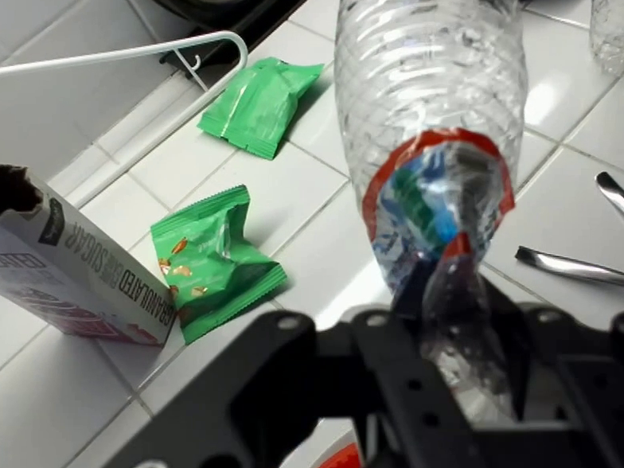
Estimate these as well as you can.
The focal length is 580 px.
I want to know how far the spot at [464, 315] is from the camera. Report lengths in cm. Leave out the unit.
13.9
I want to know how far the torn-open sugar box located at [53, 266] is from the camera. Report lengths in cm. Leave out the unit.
34.4
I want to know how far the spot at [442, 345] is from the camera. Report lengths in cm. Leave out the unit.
12.0
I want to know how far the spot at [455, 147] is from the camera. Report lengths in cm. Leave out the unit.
14.8
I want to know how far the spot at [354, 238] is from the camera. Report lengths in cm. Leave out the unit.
43.0
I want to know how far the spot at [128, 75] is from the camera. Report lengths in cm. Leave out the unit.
57.5
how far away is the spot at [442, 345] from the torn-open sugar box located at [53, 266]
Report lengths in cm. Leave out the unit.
28.5
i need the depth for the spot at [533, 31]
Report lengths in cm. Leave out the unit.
49.0
